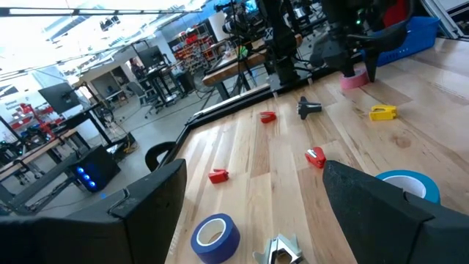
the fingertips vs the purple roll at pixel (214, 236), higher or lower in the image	Higher
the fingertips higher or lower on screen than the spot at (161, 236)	Higher
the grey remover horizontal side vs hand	Right
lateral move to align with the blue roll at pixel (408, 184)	17.1 cm right
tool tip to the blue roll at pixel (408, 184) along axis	11.9 cm
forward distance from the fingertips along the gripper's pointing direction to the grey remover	9.6 cm
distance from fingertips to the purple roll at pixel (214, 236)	23.3 cm
